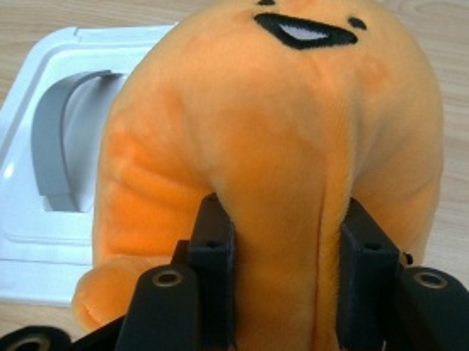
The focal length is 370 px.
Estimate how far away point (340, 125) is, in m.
0.087
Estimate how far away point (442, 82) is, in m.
0.274
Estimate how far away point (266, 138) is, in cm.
8.7
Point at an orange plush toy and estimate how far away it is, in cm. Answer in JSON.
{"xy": [277, 109], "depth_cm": 8.7}
